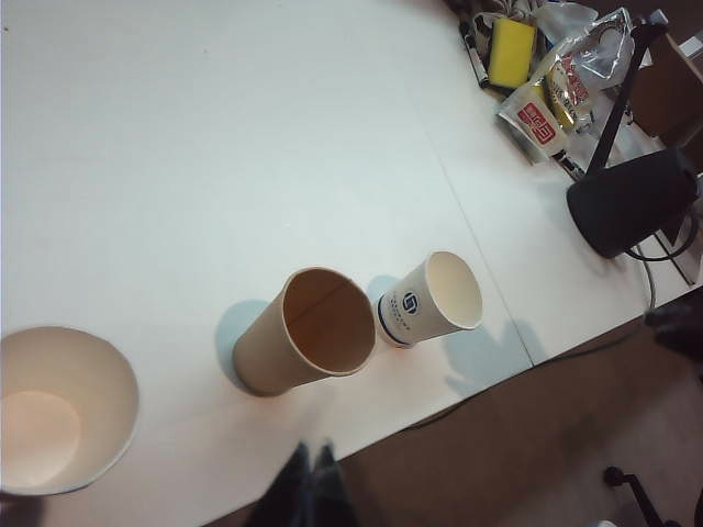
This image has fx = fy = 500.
camera distance difference point (441, 483) vs point (157, 313):
103.6 cm
distance camera to the tan cup at (308, 329):
38.0 cm
sensor-to-point (423, 183) distance:
62.5 cm
camera range to point (152, 468):
30.9 cm
closer: point (650, 89) or point (667, 495):
Point (650, 89)
camera depth of point (414, 31):
78.9 cm
